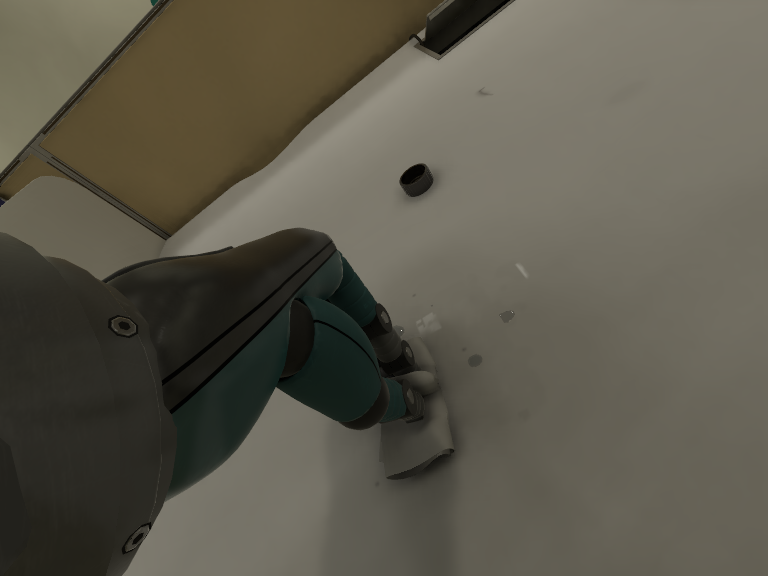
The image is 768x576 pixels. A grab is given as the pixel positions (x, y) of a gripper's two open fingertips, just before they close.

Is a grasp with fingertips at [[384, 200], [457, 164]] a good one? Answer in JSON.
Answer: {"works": true}

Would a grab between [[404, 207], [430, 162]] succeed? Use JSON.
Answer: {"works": true}

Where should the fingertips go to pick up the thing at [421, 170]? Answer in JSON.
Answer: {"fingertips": [[395, 199], [443, 167]]}

